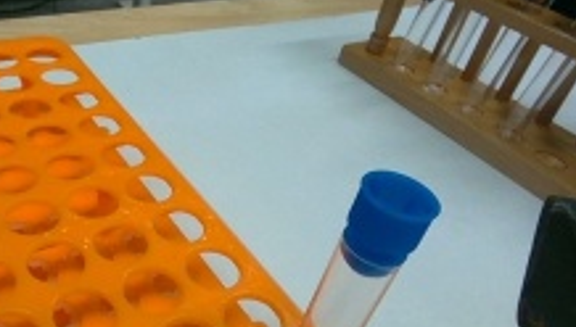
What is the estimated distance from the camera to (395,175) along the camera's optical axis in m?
0.130

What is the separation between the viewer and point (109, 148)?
22.6 centimetres

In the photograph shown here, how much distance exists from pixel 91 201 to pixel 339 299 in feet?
0.356

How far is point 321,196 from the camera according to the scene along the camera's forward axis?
31.5cm

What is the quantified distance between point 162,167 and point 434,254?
150 mm

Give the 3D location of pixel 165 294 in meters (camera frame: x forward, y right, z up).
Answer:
(0.176, -0.039, -0.041)

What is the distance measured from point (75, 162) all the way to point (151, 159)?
0.030 m

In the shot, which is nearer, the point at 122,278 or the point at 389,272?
the point at 389,272

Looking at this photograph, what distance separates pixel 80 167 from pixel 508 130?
0.285 m

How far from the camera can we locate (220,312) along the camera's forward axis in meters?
0.172

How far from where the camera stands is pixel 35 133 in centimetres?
22.2

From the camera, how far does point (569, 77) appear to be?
0.401m

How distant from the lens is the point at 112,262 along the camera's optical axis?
0.175 metres

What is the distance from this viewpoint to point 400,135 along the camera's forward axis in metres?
0.389

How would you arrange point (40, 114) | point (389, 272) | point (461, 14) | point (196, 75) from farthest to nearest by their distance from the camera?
point (461, 14) > point (196, 75) > point (40, 114) > point (389, 272)

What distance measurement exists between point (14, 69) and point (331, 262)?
19.5 cm

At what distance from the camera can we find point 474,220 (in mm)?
332

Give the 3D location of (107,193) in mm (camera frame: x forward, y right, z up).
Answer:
(202, -66, -11)

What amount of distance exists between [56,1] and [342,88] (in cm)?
179.3

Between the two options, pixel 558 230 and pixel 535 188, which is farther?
pixel 535 188

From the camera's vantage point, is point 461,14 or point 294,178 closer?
point 294,178

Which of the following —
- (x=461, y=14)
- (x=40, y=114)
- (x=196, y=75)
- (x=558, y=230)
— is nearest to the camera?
(x=558, y=230)

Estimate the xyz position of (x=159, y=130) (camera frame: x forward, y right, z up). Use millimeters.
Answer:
(329, -75, 19)
